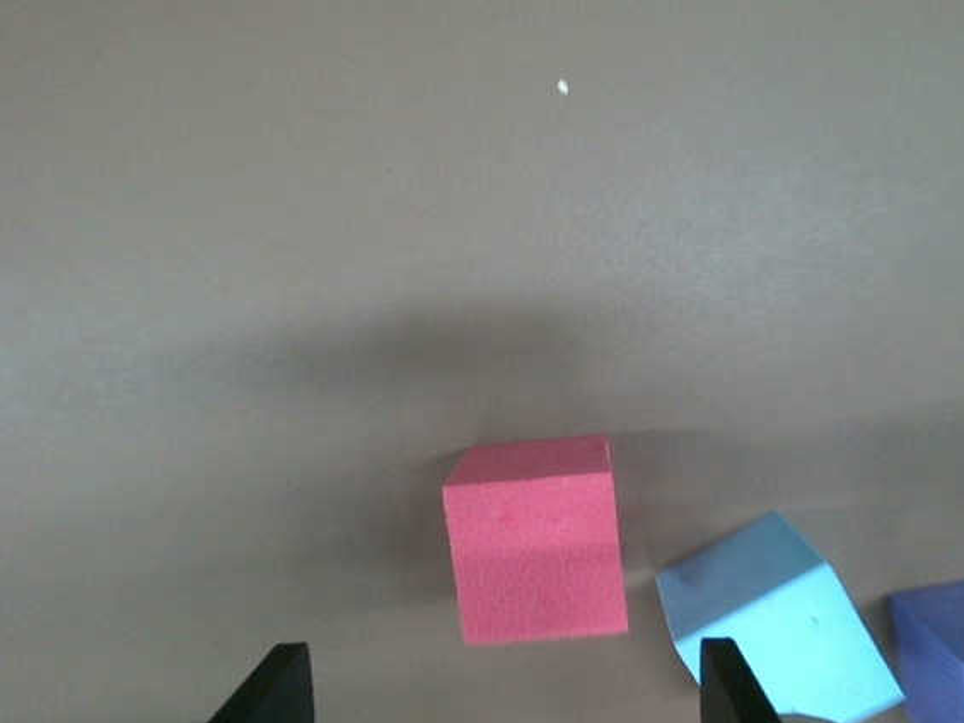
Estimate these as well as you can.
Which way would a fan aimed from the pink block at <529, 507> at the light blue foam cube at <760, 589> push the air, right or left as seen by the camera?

Right.

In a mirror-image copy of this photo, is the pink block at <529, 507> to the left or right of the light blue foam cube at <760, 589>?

Right.

